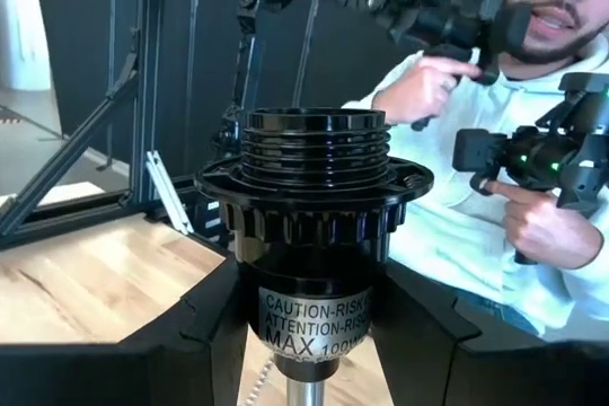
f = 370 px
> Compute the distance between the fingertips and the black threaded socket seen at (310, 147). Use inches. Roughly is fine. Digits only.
2
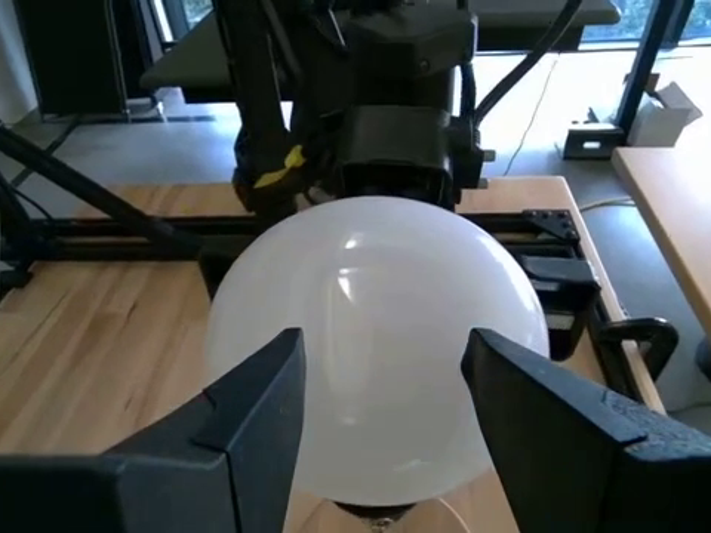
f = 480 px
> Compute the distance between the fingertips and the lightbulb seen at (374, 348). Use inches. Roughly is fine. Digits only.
1
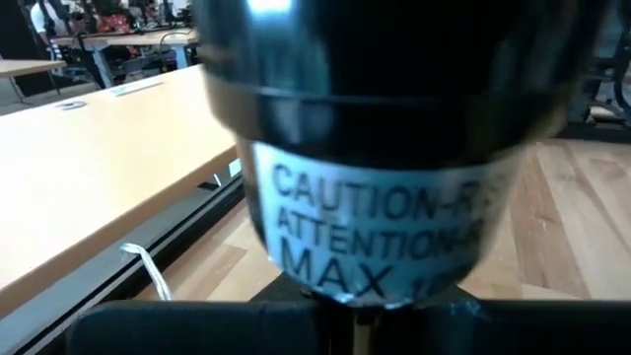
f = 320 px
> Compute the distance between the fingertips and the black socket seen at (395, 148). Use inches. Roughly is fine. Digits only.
3
